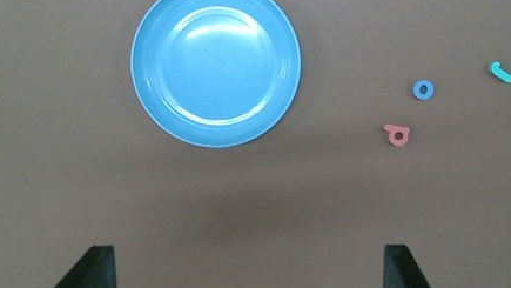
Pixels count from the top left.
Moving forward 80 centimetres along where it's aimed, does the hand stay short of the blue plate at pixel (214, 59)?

No.

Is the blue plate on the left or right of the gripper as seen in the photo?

To reach the blue plate, the hand has to go left.

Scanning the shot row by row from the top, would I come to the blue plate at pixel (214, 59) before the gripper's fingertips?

Yes.

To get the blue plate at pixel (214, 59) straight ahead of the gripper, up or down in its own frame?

In the gripper's own frame, pointing straight at the blue plate at pixel (214, 59) requires the gripper to move up.

